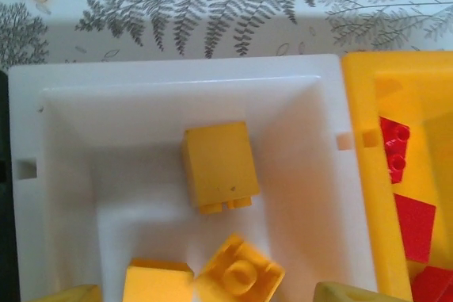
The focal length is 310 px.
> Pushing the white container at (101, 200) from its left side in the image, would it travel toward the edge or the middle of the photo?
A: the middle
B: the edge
A: the middle
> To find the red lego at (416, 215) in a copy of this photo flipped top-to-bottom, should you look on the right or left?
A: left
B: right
B: right
